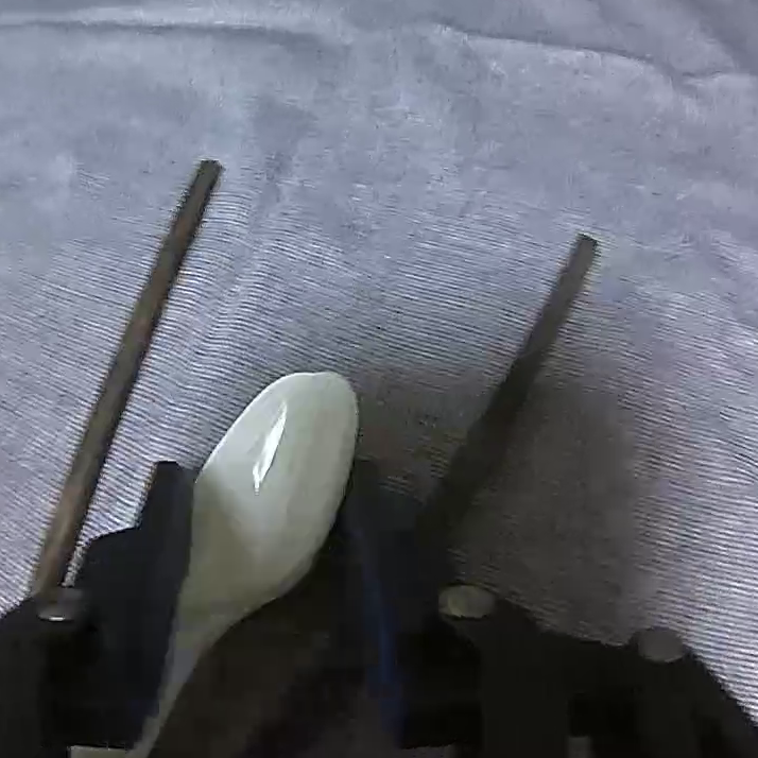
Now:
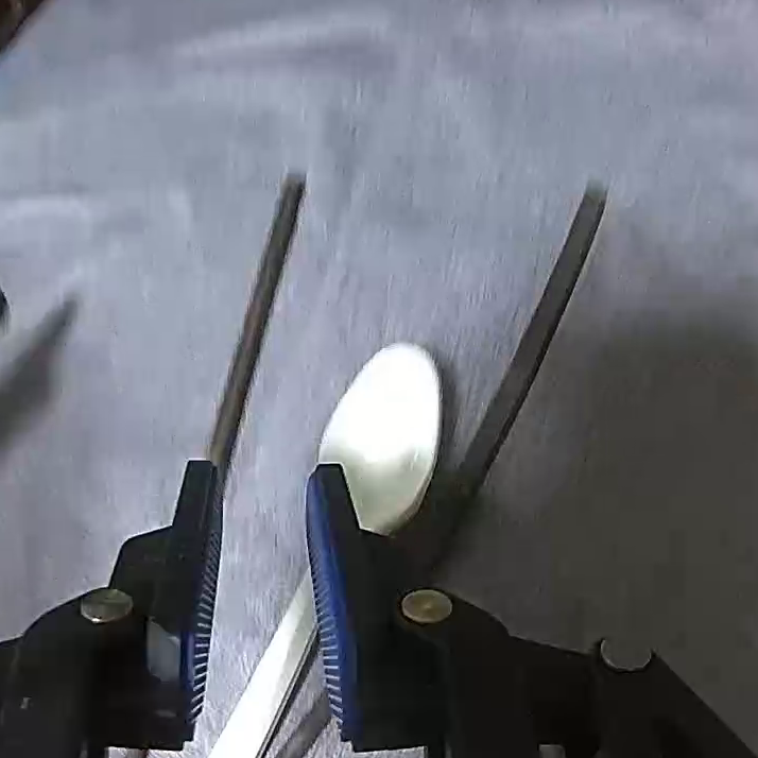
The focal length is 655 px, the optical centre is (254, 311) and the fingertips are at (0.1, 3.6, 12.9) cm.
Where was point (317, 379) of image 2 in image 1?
[217, 399]
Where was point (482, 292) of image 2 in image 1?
[435, 327]
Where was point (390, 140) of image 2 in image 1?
[333, 145]
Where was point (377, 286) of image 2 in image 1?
[304, 302]
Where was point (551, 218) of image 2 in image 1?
[524, 260]
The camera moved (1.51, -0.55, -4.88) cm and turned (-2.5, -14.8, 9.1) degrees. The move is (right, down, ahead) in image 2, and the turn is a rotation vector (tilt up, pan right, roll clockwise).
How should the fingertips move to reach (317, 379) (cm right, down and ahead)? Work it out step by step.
Same point in image 1: (217, 399)
Lens distortion: small
With the camera's turn undone = (217, 399) rotated by (2.5, 14.8, -9.1) degrees = (400, 363)
Disparity in x = 400 - 317 = 83 px
Pixels from centre = 400 - 254 = 146 px
Depth = (focal length * move right - pixels from centre * move ahead) / disparity = (655 * 1.51 - 146 * (-4.88)) / 83 = (989.05 - (-712.48)) / 83 = 1701.53 / 83 = 20.5 cm
Right of the camera = (x - centre x) * depth / focal length = (317 - 254) * 20.5 / 655 = 2.0 cm
Down from the camera = (y - centre y) * depth / focal length = (379 - 311) * 20.5 / 655 = 2.1 cm
From the fingertips = (right, down, depth) - fingertips = (2.0, 2.1, 20.5) - (0.1, 3.6, 12.9) = (1.9, -1.5, 7.6) cm
If I closed now, would that point be between the fingertips? no
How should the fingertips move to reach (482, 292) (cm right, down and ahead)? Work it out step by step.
Same point in image 1: (435, 327)
Lens distortion: small
With the camera's turn undone = (435, 327) rotated by (2.5, 14.8, -9.1) degrees = (633, 252)
Disparity in x = 633 - 482 = 151 px
Pixels from centre = 633 - 254 = 379 px
Depth = (focal length * move right - pixels from centre * move ahead) / disparity = (655 * 1.51 - 379 * (-4.88)) / 151 = (989.05 - (-1849.52)) / 151 = 2838.57 / 151 = 18.8 cm
Right of the camera: about 6.8 cm
Down from the camera: about -0.6 cm
From the fingertips = (right, down, depth) - fingertips = (6.8, -0.6, 18.8) - (0.1, 3.6, 12.9) = (6.7, -4.2, 5.9) cm
If I closed now, would that point be between the fingertips? no
